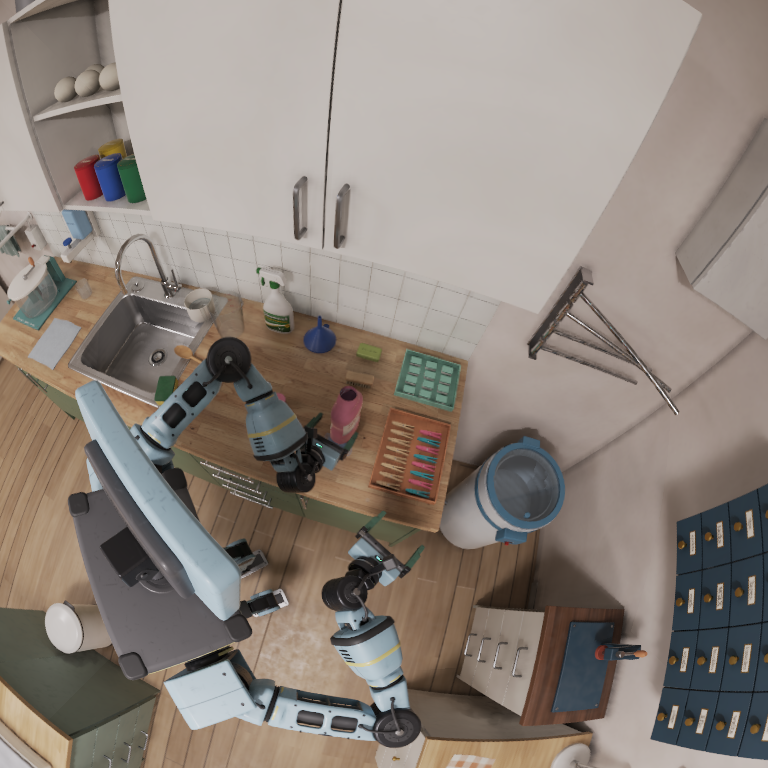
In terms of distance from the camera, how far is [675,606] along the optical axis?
62.3 centimetres

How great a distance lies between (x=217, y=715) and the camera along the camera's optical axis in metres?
0.39

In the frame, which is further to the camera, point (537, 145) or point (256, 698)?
point (256, 698)

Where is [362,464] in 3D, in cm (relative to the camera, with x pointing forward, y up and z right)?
(105.6, -23.7, -6.3)

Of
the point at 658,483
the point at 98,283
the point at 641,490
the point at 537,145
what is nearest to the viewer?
the point at 537,145

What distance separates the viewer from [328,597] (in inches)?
23.84

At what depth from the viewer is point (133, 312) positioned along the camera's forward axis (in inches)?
52.40

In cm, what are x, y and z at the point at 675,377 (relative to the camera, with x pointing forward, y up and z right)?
(104.9, 2.4, 107.6)

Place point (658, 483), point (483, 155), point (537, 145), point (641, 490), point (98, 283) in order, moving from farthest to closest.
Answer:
1. point (98, 283)
2. point (641, 490)
3. point (658, 483)
4. point (483, 155)
5. point (537, 145)

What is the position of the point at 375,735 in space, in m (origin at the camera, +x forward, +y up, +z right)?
(0.460, -0.660, -0.016)

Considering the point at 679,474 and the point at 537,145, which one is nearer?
the point at 537,145

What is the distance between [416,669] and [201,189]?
81.91 inches

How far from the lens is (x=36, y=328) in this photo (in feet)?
3.58

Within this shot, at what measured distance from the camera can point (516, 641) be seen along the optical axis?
108.7 cm

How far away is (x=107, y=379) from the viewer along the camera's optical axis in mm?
1053

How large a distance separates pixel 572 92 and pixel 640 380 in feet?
3.71

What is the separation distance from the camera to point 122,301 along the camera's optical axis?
125.1 cm

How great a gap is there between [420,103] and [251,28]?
0.28 meters

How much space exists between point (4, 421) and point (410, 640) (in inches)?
123.38

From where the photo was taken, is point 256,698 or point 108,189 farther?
point 108,189

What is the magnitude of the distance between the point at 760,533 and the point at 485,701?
1529 millimetres

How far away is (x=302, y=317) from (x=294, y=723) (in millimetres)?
1225

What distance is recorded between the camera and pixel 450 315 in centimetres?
114.0
